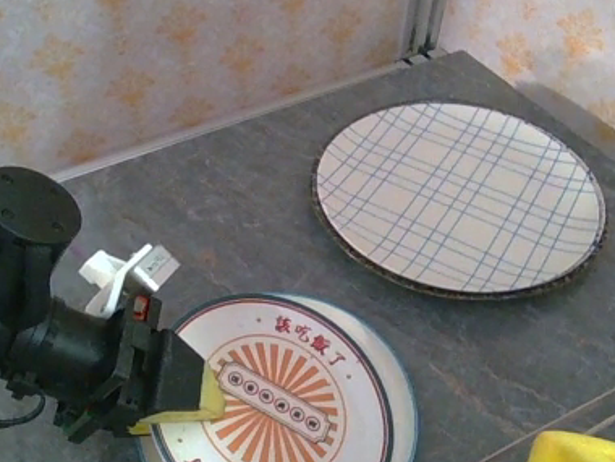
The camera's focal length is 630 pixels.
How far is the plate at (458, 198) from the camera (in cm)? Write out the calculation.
Physical size ≈ 25.9 cm
Edges: (315, 171), (604, 229)
Size in pixels = √((604 - 315)² + (229 - 171)²) = 295 px
Depth = focal length · physical size / size in pixels = 630 · 25.9 / 295 = 55.3 cm
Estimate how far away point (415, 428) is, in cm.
44.4
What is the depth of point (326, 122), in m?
0.723
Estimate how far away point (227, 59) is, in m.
0.767
